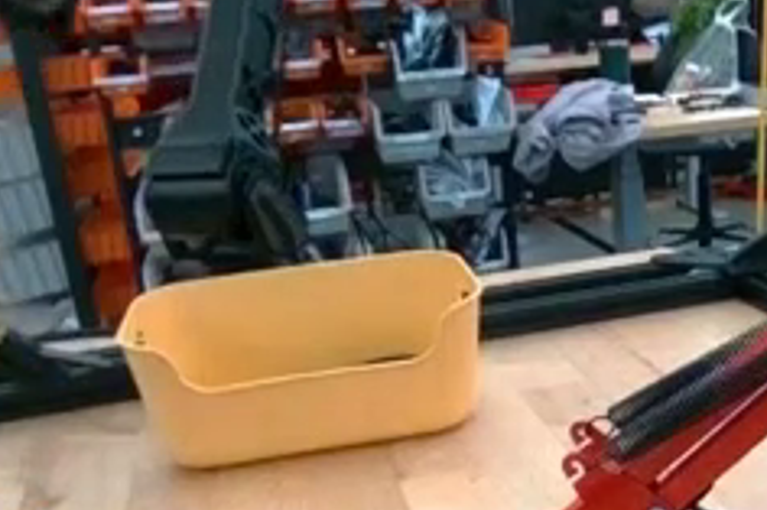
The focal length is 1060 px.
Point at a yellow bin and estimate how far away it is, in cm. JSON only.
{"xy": [238, 332], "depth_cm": 68.0}
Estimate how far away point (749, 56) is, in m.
3.533
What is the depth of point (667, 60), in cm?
350.2
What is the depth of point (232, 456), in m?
0.582
